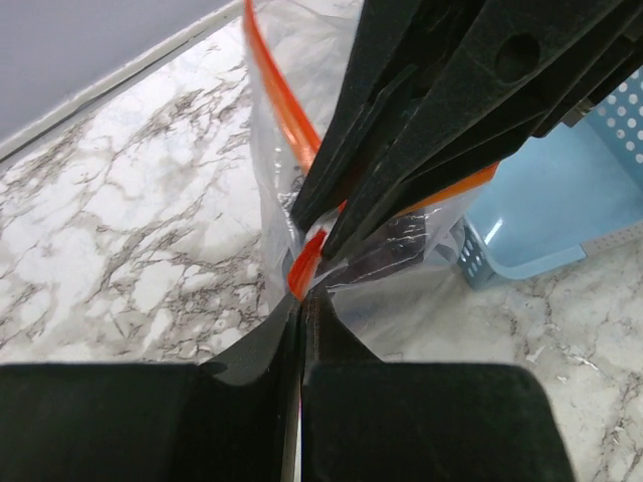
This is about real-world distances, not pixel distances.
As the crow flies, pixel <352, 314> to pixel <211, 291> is 137 millimeters.
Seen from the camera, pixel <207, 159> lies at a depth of 439 millimeters.
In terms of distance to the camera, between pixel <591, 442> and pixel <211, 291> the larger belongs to pixel <211, 291>.
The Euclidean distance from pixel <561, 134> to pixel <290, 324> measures 417 millimeters.
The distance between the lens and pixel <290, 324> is 103 millimeters.
